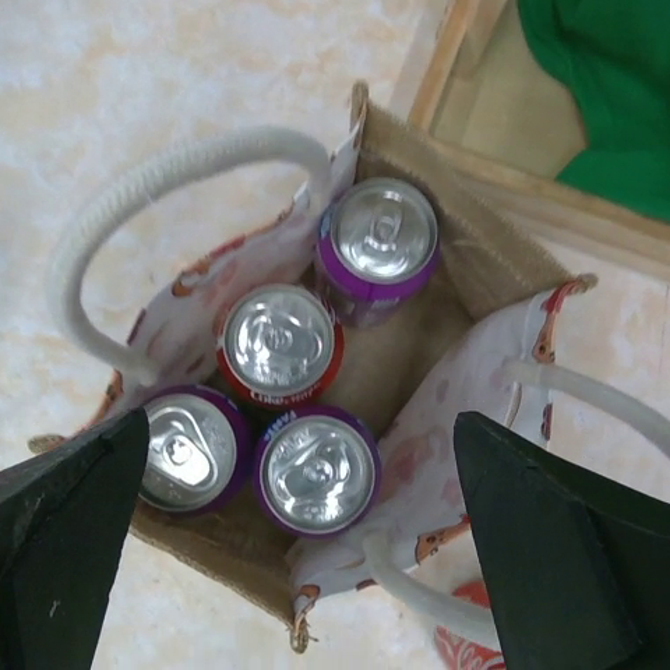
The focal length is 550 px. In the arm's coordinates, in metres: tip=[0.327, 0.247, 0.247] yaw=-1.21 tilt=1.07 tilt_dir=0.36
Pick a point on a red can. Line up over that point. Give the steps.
Red can: at (279, 342)
Where the gripper would land: (299, 429)
Offset right in the picture ≈ -0.010 m
Offset up in the picture ≈ 0.041 m
Picture right, in the arm's axes = (cos(yaw), sin(yaw)) = (cos(-1.21), sin(-1.21)) = (0.353, -0.936)
Picture up, in the arm's axes = (-sin(yaw), cos(yaw)) = (0.936, 0.353)
Move = offset right × picture right + offset up × picture up = -0.010 × (0.353, -0.936) + 0.041 × (0.936, 0.353) = (0.035, 0.024) m
New position = tip + move = (0.327, 0.247) + (0.035, 0.024) = (0.362, 0.271) m
Length of the move = √(0.035² + 0.024²) = 0.042 m
Lined up before moving (within 0.02 m)? 0.042 ≥ 0.02, so no
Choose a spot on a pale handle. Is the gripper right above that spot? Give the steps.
Pale handle: at (180, 166)
Where the gripper would land: (299, 429)
Offset right in the picture ≈ -0.031 m
Offset up in the picture ≈ 0.061 m
Picture right, in the arm's axes = (cos(yaw), sin(yaw)) = (cos(-1.21), sin(-1.21)) = (0.353, -0.936)
Picture up, in the arm's axes = (-sin(yaw), cos(yaw)) = (0.936, 0.353)
Move = offset right × picture right + offset up × picture up = -0.031 × (0.353, -0.936) + 0.061 × (0.936, 0.353) = (0.046, 0.051) m
New position = tip + move = (0.327, 0.247) + (0.046, 0.051) = (0.373, 0.298) m
Length of the move = √(0.046² + 0.051²) = 0.069 m
Lined up (within 0.02 m)? 0.069 ≥ 0.02, so no
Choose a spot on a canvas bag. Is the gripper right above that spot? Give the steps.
Canvas bag: at (493, 268)
Where the gripper would land: (299, 429)
Offset right in the picture ≈ 0.096 m
Offset up in the picture ≈ 0.080 m
Picture right, in the arm's axes = (cos(yaw), sin(yaw)) = (cos(-1.21), sin(-1.21)) = (0.353, -0.936)
Picture up, in the arm's axes = (-sin(yaw), cos(yaw)) = (0.936, 0.353)
Move = offset right × picture right + offset up × picture up = 0.096 × (0.353, -0.936) + 0.080 × (0.936, 0.353) = (0.109, -0.062) m
New position = tip + move = (0.327, 0.247) + (0.109, -0.062) = (0.436, 0.185) m
Length of the move = √(0.109² + (-0.062)²) = 0.125 m
Lined up (within 0.02 m)? 0.125 ≥ 0.02, so no
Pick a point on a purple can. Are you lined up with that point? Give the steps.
Purple can: at (378, 233)
Where the gripper would land: (299, 429)
Offset right in the picture ≈ 0.039 m
Offset up in the picture ≈ 0.098 m
Picture right, in the arm's axes = (cos(yaw), sin(yaw)) = (cos(-1.21), sin(-1.21)) = (0.353, -0.936)
Picture up, in the arm's axes = (-sin(yaw), cos(yaw)) = (0.936, 0.353)
Move = offset right × picture right + offset up × picture up = 0.039 × (0.353, -0.936) + 0.098 × (0.936, 0.353) = (0.105, -0.002) m
New position = tip + move = (0.327, 0.247) + (0.105, -0.002) = (0.432, 0.245) m
Length of the move = √(0.105² + (-0.002)²) = 0.105 m
Lined up (within 0.02 m)? 0.105 ≥ 0.02, so no
